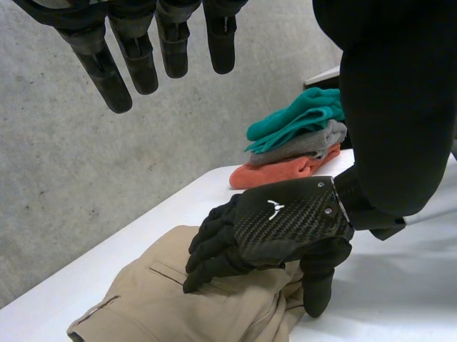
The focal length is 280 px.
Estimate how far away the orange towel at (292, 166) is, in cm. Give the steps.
True size: about 25.6 cm
Opposite edges: (229, 180), (334, 157)
Apparent size = sqrt((334 - 229)^2 + (180 - 157)^2) = 107 px
Distance from the camera = focal length * true size / apparent size = 280 * 25.6 / 107 = 67.0 cm
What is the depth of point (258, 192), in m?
0.265
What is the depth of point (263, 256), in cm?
22.9
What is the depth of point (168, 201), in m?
0.819
